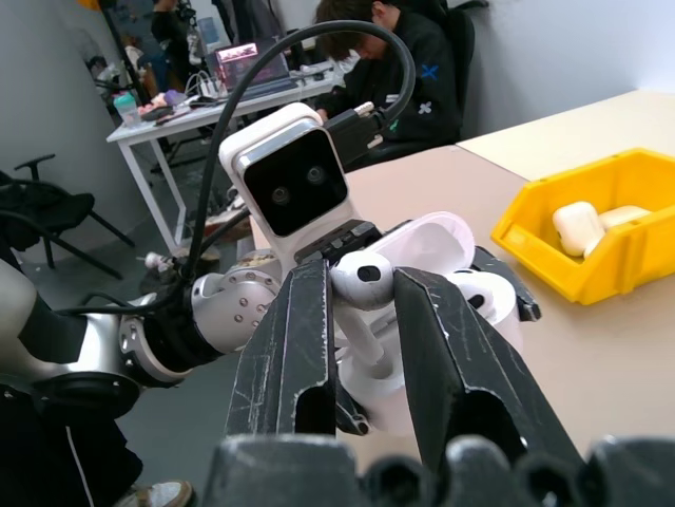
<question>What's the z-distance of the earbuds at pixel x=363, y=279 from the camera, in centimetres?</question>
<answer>9.8cm.</answer>
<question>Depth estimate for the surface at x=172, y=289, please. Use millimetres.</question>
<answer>267mm.</answer>
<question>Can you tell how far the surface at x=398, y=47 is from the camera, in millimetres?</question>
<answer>211mm.</answer>
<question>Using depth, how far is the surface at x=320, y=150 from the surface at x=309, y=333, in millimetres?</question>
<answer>120mm.</answer>
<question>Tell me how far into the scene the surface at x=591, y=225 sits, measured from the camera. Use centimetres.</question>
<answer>37.3cm.</answer>
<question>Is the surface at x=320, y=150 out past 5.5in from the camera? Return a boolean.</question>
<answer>True</answer>
